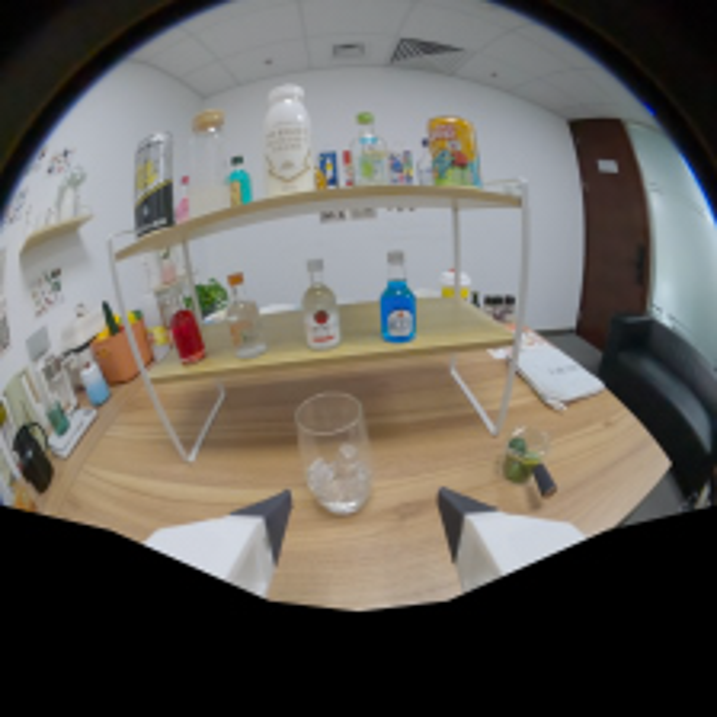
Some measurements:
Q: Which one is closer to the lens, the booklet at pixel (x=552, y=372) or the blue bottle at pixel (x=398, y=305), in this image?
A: blue bottle
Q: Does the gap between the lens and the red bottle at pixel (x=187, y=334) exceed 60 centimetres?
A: no
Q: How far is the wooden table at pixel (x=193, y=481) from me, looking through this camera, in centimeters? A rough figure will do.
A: 33
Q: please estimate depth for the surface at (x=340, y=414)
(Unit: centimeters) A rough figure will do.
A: 28
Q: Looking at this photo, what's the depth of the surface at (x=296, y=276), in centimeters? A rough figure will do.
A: 202
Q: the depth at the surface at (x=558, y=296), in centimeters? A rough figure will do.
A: 224
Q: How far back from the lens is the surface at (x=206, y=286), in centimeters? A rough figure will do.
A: 133
